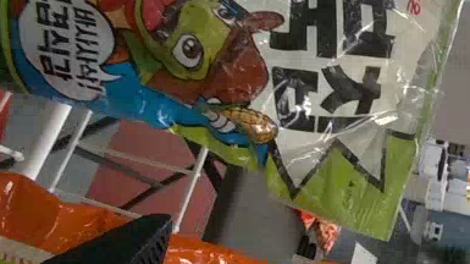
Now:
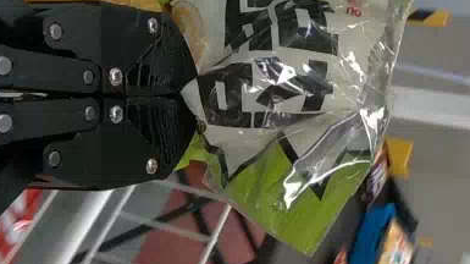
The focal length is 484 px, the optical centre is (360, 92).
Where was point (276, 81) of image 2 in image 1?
moved
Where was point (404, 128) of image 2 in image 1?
hidden
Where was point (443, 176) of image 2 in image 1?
hidden
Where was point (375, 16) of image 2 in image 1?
moved
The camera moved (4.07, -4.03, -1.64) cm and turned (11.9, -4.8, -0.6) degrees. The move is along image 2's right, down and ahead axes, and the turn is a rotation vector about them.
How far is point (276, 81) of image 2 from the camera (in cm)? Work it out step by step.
Same point in image 1: it moved, so can't triangulate
Depth ~ 18.1 cm
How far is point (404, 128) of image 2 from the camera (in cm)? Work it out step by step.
Same point in image 1: hidden, so can't triangulate
Depth ~ 161.7 cm
